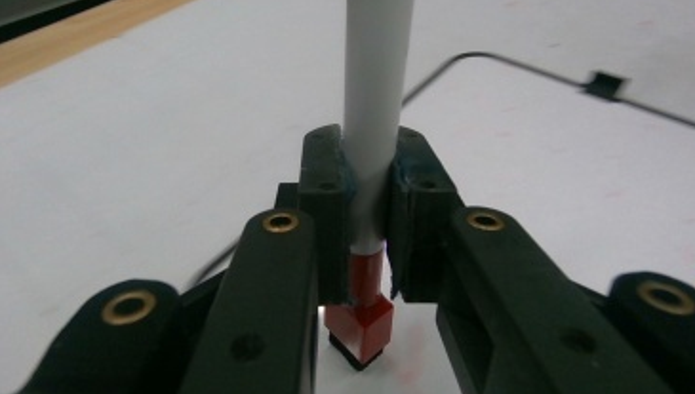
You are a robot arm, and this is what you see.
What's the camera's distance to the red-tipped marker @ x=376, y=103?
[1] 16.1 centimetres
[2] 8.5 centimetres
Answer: [2] 8.5 centimetres
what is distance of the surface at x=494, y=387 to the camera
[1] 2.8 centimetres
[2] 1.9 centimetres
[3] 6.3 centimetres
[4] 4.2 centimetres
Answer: [3] 6.3 centimetres
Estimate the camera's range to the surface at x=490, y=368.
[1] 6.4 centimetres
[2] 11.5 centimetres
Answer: [1] 6.4 centimetres
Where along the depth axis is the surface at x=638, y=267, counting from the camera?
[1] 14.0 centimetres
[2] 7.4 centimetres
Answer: [1] 14.0 centimetres
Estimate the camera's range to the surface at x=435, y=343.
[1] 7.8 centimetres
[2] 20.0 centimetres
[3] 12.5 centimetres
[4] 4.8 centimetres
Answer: [3] 12.5 centimetres
